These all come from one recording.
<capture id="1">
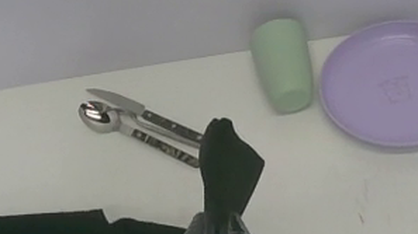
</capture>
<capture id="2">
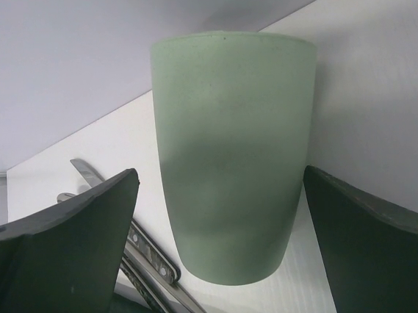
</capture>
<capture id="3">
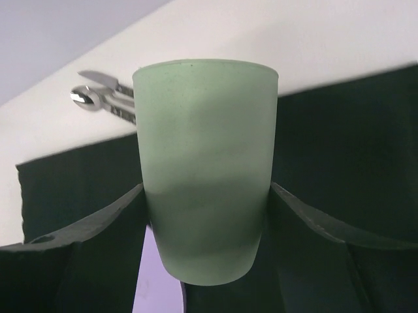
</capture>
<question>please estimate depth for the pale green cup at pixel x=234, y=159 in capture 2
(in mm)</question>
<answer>I'd say 108 millimetres.</answer>
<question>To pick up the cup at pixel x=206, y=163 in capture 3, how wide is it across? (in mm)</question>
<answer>Best guess: 63 millimetres.</answer>
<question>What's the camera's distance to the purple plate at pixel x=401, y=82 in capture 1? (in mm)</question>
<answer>It's 710 millimetres away.</answer>
